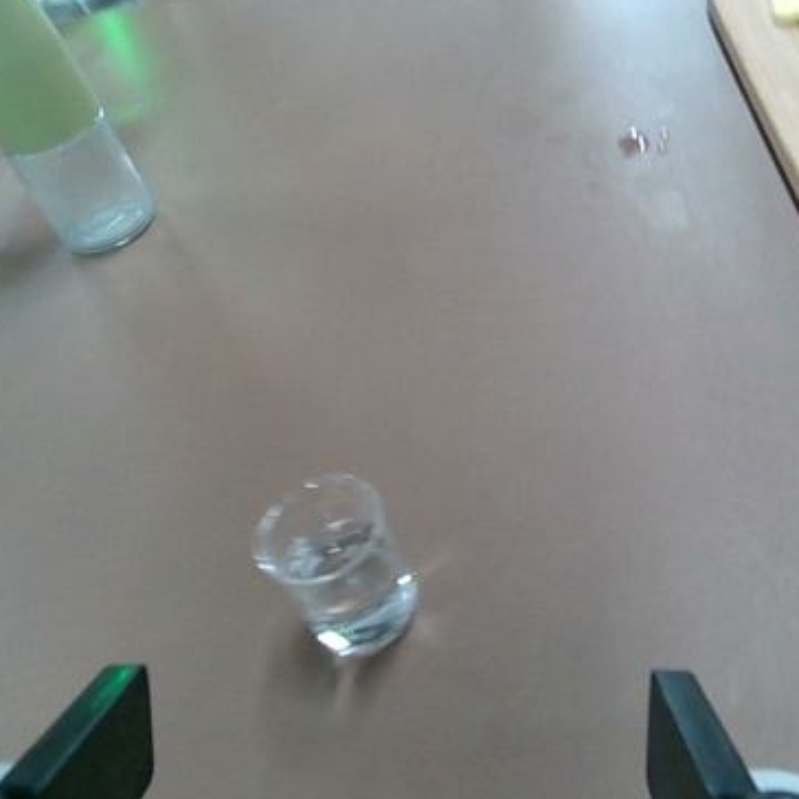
**Determine the axial distance between the fingertips and the cup @ <323, 541>. In cm, please. Tell me briefly.**
Close to 19.7 centimetres.

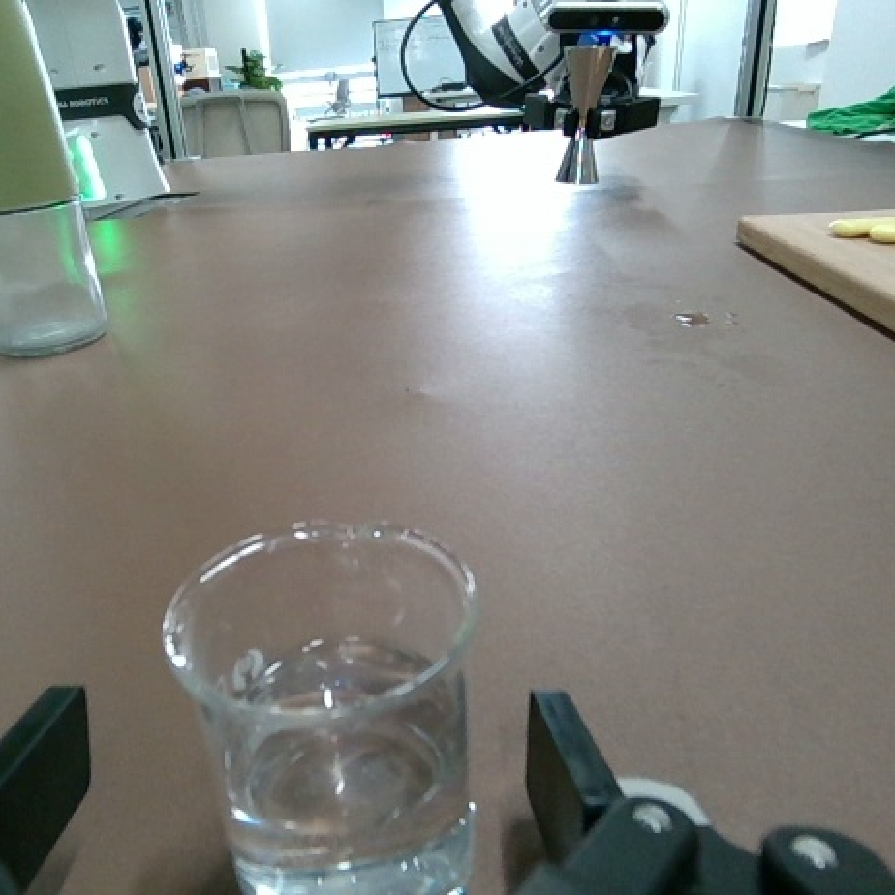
**Determine the axial distance between the fingertips and the cup @ <314, 642>. In cm, please. Tell me briefly.**
Close to 3.1 centimetres.

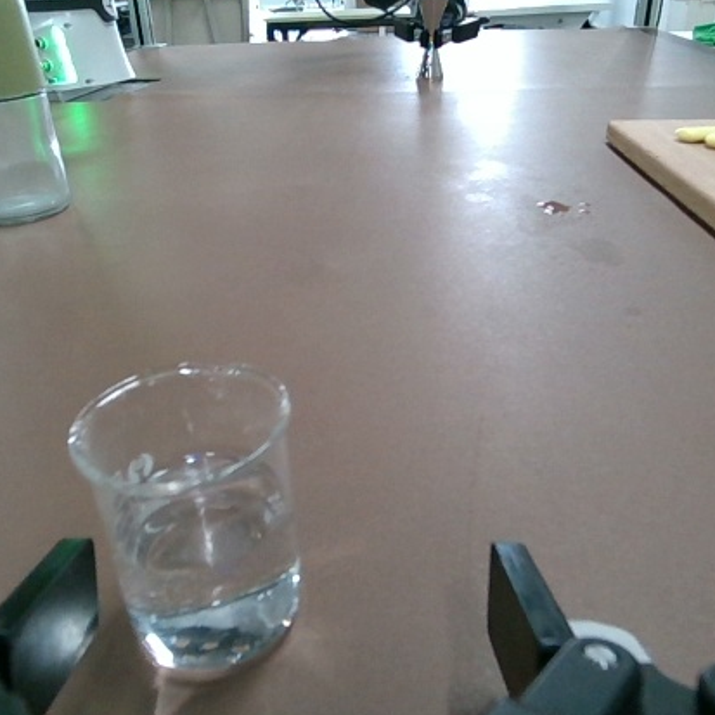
**Determine the axial distance between the fingertips and the cup @ <179, 449>. In cm, please. Tell me briefly.**
Close to 2.1 centimetres.

